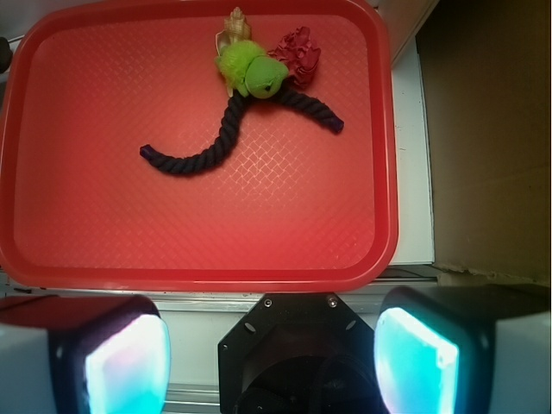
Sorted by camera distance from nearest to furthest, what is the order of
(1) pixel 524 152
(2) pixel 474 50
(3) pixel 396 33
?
(1) pixel 524 152 → (2) pixel 474 50 → (3) pixel 396 33

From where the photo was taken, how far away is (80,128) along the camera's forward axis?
11.52 inches

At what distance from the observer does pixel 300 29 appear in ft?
0.842

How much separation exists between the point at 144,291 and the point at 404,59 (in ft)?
1.159

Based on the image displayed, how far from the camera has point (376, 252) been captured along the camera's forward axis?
26.4 cm

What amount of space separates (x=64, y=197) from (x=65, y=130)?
72 millimetres

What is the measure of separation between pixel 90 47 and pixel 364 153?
319 mm

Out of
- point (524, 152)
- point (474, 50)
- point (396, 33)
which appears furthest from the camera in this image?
point (396, 33)

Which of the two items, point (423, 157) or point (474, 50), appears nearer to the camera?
point (474, 50)

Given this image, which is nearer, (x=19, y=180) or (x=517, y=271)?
(x=517, y=271)

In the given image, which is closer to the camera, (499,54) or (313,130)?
(499,54)

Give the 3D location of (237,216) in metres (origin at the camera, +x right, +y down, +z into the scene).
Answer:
(-0.024, 0.005, 0.277)

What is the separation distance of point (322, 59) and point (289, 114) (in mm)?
68

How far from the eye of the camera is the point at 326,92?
28.2cm

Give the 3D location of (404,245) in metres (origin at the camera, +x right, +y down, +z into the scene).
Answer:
(0.139, 0.033, 0.273)

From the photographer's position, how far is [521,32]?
151 mm

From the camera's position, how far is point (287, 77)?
0.877 ft

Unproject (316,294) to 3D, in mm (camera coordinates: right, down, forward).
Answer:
(50, 76, 259)

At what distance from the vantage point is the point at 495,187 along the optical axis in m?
0.193

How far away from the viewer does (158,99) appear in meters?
0.291

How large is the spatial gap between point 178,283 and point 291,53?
239 mm

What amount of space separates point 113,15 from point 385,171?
335 millimetres

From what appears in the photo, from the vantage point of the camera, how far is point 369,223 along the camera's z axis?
0.889 feet
